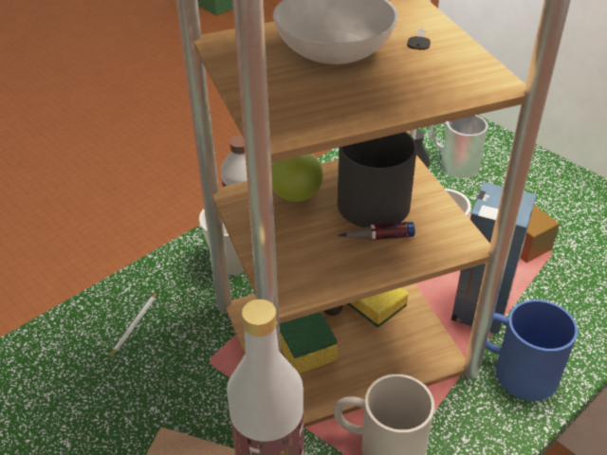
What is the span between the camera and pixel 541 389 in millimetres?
920

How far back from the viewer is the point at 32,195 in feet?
7.904

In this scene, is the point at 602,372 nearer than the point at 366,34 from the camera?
No

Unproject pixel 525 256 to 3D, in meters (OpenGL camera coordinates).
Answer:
(0.339, -0.044, -1.114)

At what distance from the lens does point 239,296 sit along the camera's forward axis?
1.077 m

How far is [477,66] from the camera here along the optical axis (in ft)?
2.367

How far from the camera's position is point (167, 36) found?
322.2 cm

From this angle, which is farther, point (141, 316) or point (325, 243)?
point (141, 316)

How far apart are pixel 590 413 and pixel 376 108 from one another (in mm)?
1189

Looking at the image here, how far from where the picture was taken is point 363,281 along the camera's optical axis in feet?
2.609

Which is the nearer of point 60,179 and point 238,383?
point 238,383

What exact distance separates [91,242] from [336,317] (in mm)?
1395

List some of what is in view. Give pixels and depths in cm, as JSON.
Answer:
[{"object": "key", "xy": [419, 41], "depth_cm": 75.6}, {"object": "pencil", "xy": [132, 326], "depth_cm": 102.8}]

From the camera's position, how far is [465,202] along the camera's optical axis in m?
1.117

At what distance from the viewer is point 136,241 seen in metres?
2.240

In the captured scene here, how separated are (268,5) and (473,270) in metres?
2.743

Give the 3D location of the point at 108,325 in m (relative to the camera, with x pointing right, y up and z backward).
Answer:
(-0.277, -0.139, -1.038)

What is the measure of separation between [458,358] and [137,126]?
78.28 inches
